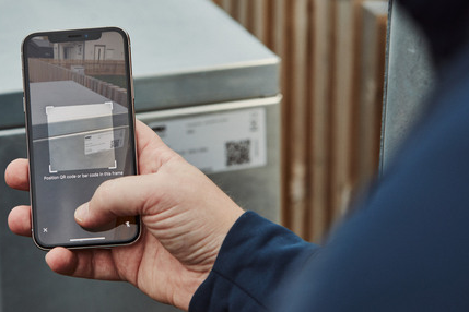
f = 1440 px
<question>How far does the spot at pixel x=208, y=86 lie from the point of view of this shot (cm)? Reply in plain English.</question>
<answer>The spot at pixel x=208, y=86 is at a depth of 101.9 centimetres.</answer>
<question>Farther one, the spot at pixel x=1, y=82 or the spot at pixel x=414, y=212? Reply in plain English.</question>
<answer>Of the spot at pixel x=1, y=82 and the spot at pixel x=414, y=212, the camera is farther from the spot at pixel x=1, y=82.</answer>
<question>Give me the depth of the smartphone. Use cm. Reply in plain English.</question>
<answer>The smartphone is at a depth of 93.0 centimetres.</answer>
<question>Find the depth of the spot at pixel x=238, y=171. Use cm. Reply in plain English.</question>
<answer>The distance between the camera and the spot at pixel x=238, y=171 comes out to 105.9 centimetres.</answer>
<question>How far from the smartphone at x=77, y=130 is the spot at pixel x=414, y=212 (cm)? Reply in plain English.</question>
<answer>The smartphone at x=77, y=130 lies at a distance from the spot at pixel x=414, y=212 of about 42.1 centimetres.</answer>
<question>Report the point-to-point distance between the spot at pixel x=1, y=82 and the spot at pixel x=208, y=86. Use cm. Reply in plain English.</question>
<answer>The distance from the spot at pixel x=1, y=82 to the spot at pixel x=208, y=86 is 14.6 centimetres.</answer>
